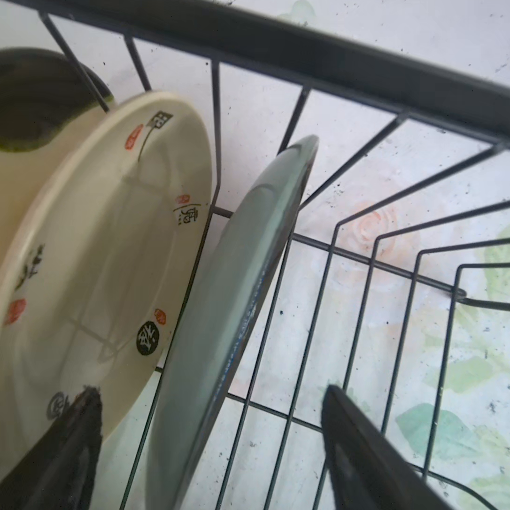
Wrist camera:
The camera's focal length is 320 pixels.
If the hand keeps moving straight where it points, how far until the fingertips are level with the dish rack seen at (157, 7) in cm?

About 3.3 cm

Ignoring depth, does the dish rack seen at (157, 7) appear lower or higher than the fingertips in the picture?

Higher

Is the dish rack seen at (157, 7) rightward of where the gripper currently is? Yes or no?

No

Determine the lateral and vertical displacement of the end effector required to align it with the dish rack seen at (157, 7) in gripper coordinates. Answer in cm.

1.3 cm left / 9.8 cm up

